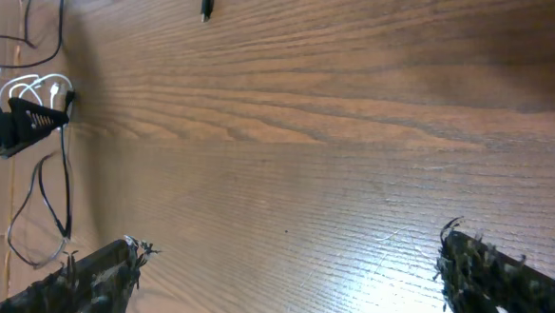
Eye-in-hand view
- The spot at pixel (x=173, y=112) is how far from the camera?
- 14.1 inches.
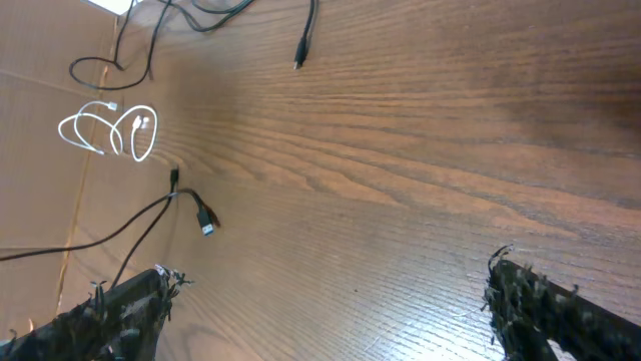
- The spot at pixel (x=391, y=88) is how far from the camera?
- 10.6 inches.
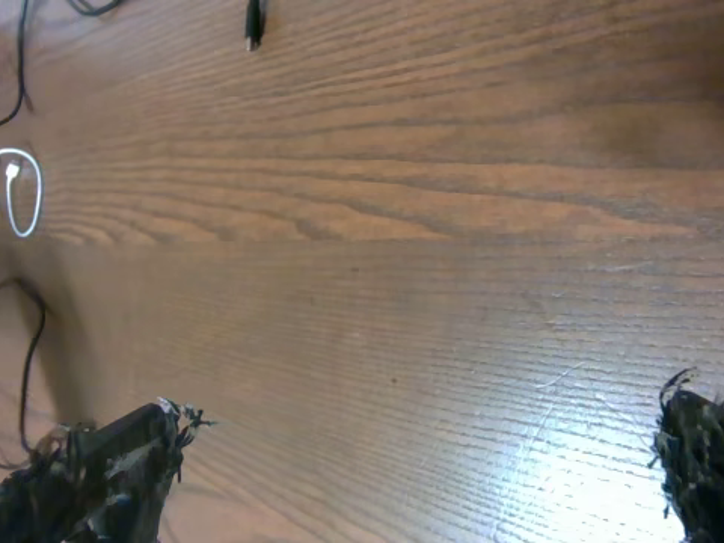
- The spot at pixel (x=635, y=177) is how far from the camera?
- 7.0 inches.
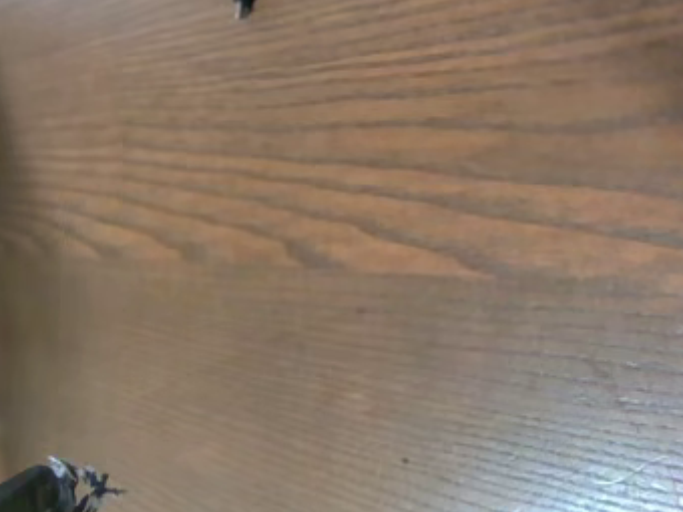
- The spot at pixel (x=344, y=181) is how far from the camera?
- 11.2 inches.
